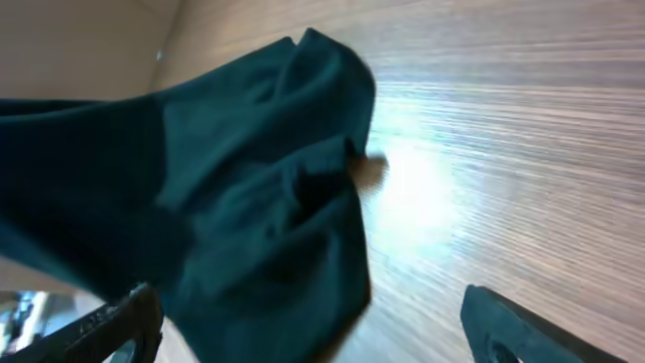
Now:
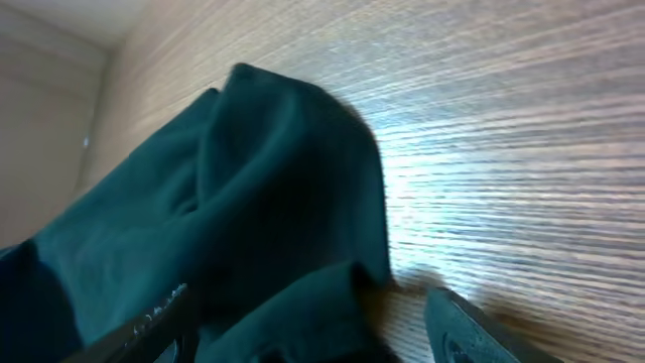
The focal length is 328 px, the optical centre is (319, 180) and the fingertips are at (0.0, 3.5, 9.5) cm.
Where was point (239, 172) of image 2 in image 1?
[298, 90]
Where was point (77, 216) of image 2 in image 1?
[185, 94]
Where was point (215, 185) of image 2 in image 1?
[284, 94]
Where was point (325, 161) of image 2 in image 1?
[345, 92]
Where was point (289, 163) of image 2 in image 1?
[326, 90]
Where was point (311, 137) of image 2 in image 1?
[341, 78]
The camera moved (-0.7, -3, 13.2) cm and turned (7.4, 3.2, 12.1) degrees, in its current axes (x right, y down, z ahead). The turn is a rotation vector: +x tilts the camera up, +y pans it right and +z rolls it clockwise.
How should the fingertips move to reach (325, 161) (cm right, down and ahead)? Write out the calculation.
In image 1: (345, 92)
Lens distortion: small
With the camera's turn undone = (345, 92) rotated by (-7.4, -3.2, -12.1) degrees = (312, 134)
Shift in y = 134 - 161 = -27 px
Pixels from centre = 134 - 180 = -46 px
Depth = (focal length * move down - pixels from centre * move ahead) / shift = (328 * (-3) - (-46) * 13.2) / (-27) = (-984 - (-607.2)) / (-27) = -376.8 / (-27) = 14.0 cm
Right of the camera = (x - centre x) * depth / focal length = (325 - 319) * 14.0 / 328 = 0.3 cm
Down from the camera = (y - centre y) * depth / focal length = (161 - 180) * 14.0 / 328 = -0.8 cm
Offset = (right, down, depth) - fingertips = (0.3, -0.8, 14.0) - (0.0, 3.5, 9.5) = (0.3, -4.3, 4.5) cm
Between the fingers? no
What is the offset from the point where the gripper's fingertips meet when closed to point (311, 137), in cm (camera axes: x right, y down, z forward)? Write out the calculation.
In image 1: (341, 78)
Lens distortion: small
With the camera's turn undone = (341, 78) rotated by (-7.4, -3.2, -12.1) degrees = (306, 122)
Shift in y = 122 - 137 = -15 px
Pixels from centre = 122 - 180 = -58 px
Depth = (focal length * move down - pixels from centre * move ahead) / shift = (328 * (-3) - (-58) * 13.2) / (-15) = (-984 - (-765.6)) / (-15) = -218.4 / (-15) = 14.6 cm
Right of the camera = (x - centre x) * depth / focal length = (311 - 319) * 14.6 / 328 = -0.4 cm
Down from the camera = (y - centre y) * depth / focal length = (137 - 180) * 14.6 / 328 = -1.9 cm
Offset = (right, down, depth) - fingertips = (-0.4, -1.9, 14.6) - (0.0, 3.5, 9.5) = (-0.4, -5.4, 5.1) cm
Between the fingers? no
